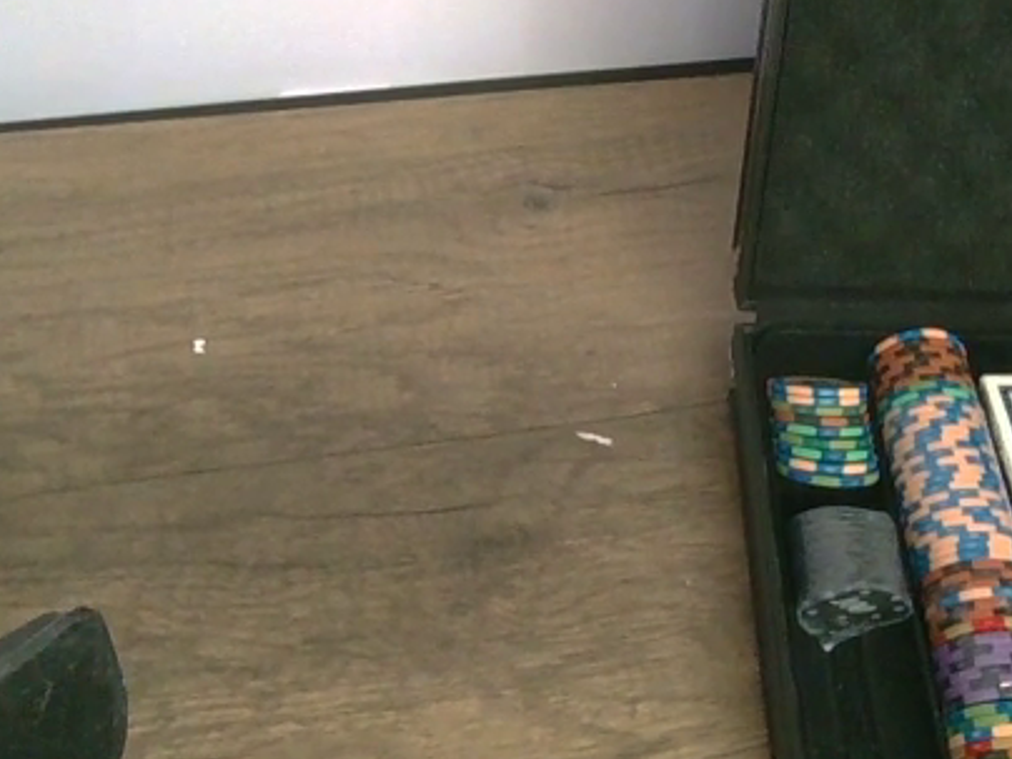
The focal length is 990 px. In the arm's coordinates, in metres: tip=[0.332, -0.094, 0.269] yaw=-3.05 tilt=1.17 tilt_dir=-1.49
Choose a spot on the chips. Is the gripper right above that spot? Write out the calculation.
Chips: pixel (960, 527)
Where the gripper would land: below the image
Offset right in the image ≈ 0.142 m
Offset up in the image ≈ 0.134 m
Image right, in the arm's axes = (cos(yaw), sin(yaw)) = (cos(-3.05), sin(-3.05)) = (-0.996, -0.091)
Image up, in the arm's axes = (-sin(yaw), cos(yaw)) = (0.091, -0.996)
Move = offset right * image right + offset up * image up = 0.142 * (-0.996, -0.091) + 0.134 * (0.091, -0.996) = (-0.129, -0.146) m
Goal = tip + move = (0.332, -0.094) + (-0.129, -0.146) = (0.203, -0.240) m
Length of the move = sqrt((-0.129)^2 + (-0.146)^2) = 0.195 m
Lined up (within 0.02 m)? 0.195 >= 0.02, so no
